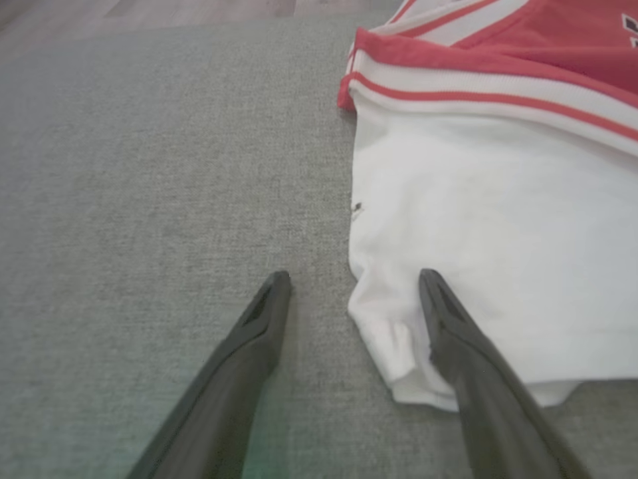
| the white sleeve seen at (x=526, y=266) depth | 9 centimeters. |
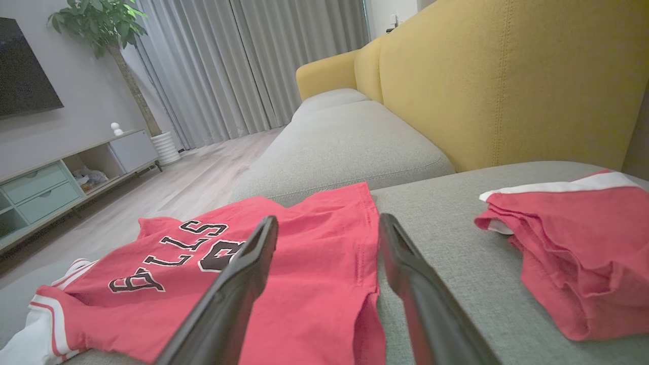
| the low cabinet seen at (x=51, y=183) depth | 168 centimeters. |
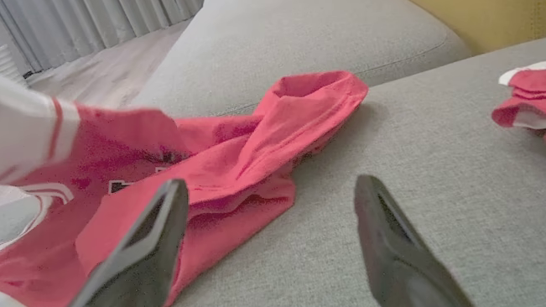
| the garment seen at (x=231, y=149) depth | 28 centimeters. |
